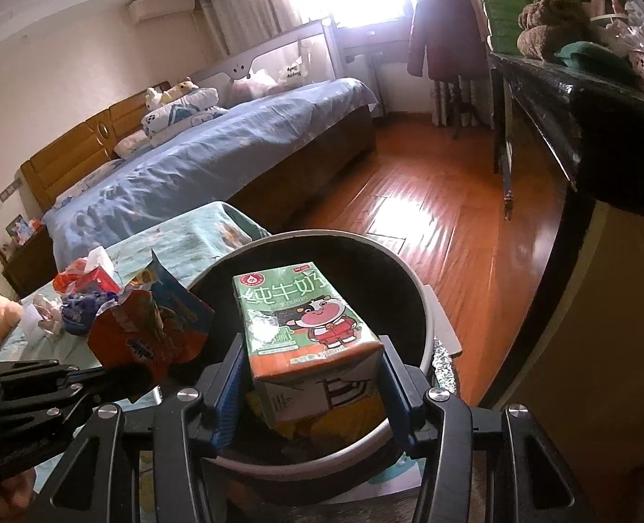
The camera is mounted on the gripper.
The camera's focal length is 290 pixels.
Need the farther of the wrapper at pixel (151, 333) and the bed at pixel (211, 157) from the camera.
The bed

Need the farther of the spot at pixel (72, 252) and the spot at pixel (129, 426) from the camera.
The spot at pixel (72, 252)

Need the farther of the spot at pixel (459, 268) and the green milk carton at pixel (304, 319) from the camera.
The spot at pixel (459, 268)

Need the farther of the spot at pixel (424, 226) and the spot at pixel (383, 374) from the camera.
The spot at pixel (424, 226)

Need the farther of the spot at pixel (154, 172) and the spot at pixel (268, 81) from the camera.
The spot at pixel (268, 81)

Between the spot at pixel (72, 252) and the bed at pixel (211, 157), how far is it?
~0.506 metres

